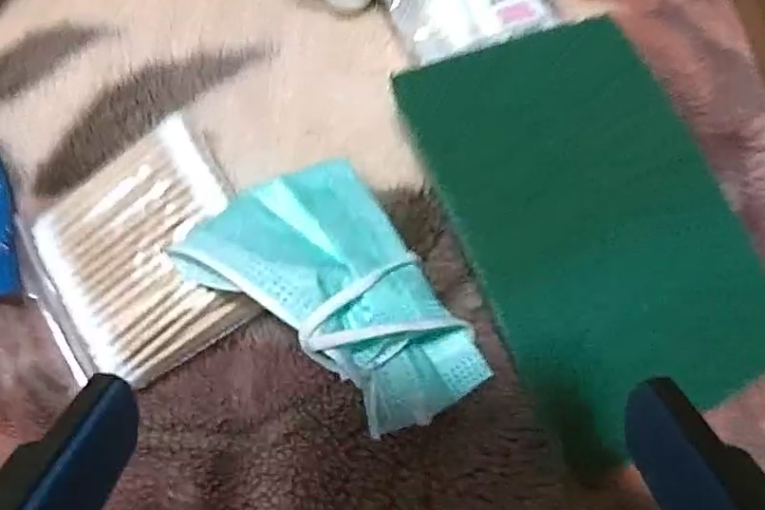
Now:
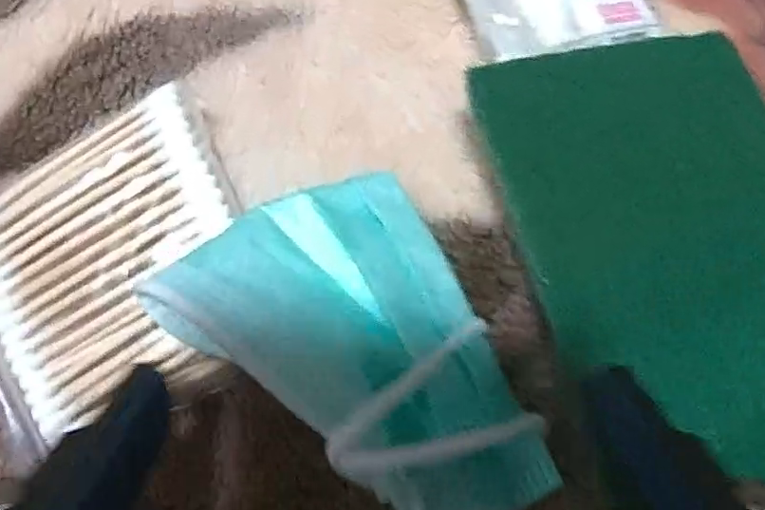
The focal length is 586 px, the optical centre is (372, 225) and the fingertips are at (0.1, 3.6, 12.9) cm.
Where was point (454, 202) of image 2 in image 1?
[394, 176]
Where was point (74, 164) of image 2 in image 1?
[111, 178]
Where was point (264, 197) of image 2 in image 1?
[251, 184]
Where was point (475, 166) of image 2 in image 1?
[408, 147]
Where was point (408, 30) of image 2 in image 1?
[354, 51]
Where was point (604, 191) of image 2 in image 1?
[503, 153]
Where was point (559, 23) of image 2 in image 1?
[465, 30]
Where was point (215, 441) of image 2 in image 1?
[233, 371]
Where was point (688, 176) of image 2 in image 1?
[575, 134]
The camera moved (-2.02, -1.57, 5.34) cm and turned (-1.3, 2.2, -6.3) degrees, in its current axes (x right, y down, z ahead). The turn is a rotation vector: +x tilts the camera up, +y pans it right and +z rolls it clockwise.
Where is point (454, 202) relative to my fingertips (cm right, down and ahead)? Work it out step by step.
Match in image 1: (394, 176)
Lens distortion: small
Corrected for the turn = (394, 176) rotated by (1.3, -2.2, 6.3) degrees = (378, 164)
Disparity in x = 378 - 454 = -76 px
Pixels from centre = 378 - 372 = 6 px
Depth = (focal length · move right - pixels from centre · move ahead) / disparity = (586 · (-2.02) - 6 · 5.34) / (-76) = (-1183.72 - 32.04) / (-76) = -1215.76 / (-76) = 16.0 cm
Right of the camera = (x - centre x) · depth / focal length = (454 - 372) · 16.0 / 586 = 2.2 cm
Down from the camera = (y - centre y) · depth / focal length = (202 - 225) · 16.0 / 586 = -0.6 cm
From the fingertips = (right, down, depth) - fingertips = (2.2, -0.6, 16.0) - (0.1, 3.6, 12.9) = (2.1, -4.2, 3.1) cm
Is that point where the fingertips would close? no
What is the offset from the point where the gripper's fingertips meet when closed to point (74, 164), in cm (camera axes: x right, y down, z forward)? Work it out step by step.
Match in image 1: (111, 178)
Lens distortion: large, but it has little effect on this depth
Corrected for the turn = (111, 178) rotated by (1.3, -2.2, 6.3) degrees = (91, 133)
Disparity in y = 133 - 164 = -31 px
Pixels from centre = 133 - 225 = -92 px
Depth = (focal length · move down - pixels from centre · move ahead) / disparity = (586 · (-1.57) - (-92) · 5.34) / (-31) = (-920.02 - (-491.28)) / (-31) = -428.74 / (-31) = 13.8 cm
Right of the camera ≈ -7.8 cm
Down from the camera ≈ -1.6 cm
From the fingertips = (right, down, depth) - fingertips = (-7.8, -1.6, 13.8) - (0.1, 3.6, 12.9) = (-7.9, -5.2, 0.9) cm
Is that point where the fingertips would close? no
